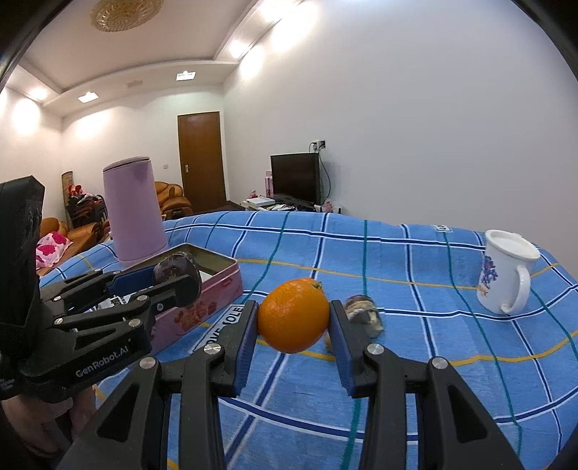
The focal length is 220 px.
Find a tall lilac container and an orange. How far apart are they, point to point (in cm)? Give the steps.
Tall lilac container: pixel (137, 229), depth ≈ 38.5 cm
Orange: pixel (293, 313), depth ≈ 10.3 cm
Offset in the image plane ≈ 33.4 cm
Depth offset = 38.5 - 10.3 = 28.2 cm
Distance = √(offset in the image plane² + depth offset²) = √(33.4² + 28.2²) = 43.7 cm
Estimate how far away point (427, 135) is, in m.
0.977
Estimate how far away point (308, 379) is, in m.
0.171
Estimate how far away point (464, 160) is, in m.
0.838
